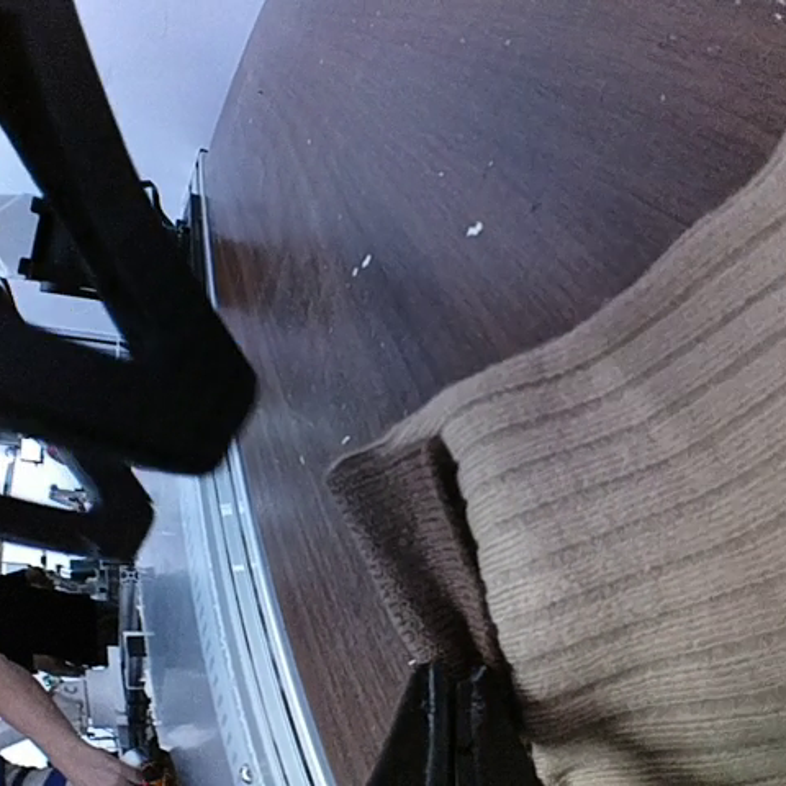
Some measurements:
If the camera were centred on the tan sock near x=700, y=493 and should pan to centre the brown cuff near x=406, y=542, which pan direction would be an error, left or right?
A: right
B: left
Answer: A
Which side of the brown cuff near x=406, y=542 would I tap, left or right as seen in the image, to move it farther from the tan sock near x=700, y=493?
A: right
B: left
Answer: A
